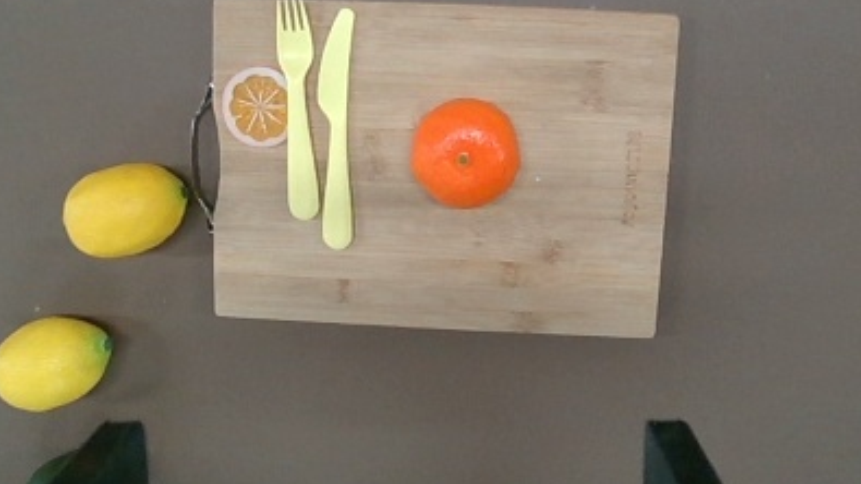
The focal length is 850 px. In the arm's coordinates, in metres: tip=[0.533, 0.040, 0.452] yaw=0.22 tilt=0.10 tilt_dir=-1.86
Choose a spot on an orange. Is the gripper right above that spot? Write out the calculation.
Orange: at (467, 155)
Going straight down, the gripper lands at: (466, 105)
Offset right in the image ≈ 0.002 m
Offset up in the image ≈ -0.028 m
Image right, in the arm's axes = (cos(yaw), sin(yaw)) = (cos(0.22), sin(0.22)) = (0.976, 0.218)
Image up, in the arm's axes = (-sin(yaw), cos(yaw)) = (-0.218, 0.976)
Move = offset right × image right + offset up × image up = 0.002 × (0.976, 0.218) + (-0.028) × (-0.218, 0.976) = (0.008, -0.027) m
Target = tip + move = (0.533, 0.040) + (0.008, -0.027) = (0.541, 0.013) m
Length of the move = √(0.008² + (-0.027)²) = 0.028 m
Lined up (within 0.02 m)? 0.028 ≥ 0.02, so no
